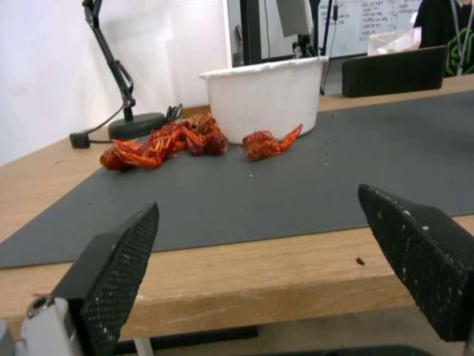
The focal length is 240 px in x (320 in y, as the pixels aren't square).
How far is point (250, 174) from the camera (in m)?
0.291
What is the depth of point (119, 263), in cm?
8.3
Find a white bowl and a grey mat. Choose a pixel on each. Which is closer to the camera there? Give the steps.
White bowl: pixel (264, 97), depth ≈ 34.9 cm
Grey mat: pixel (276, 188), depth ≈ 25.2 cm
Depths: 25.2 < 34.9
Closer: grey mat
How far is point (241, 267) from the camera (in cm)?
16.4
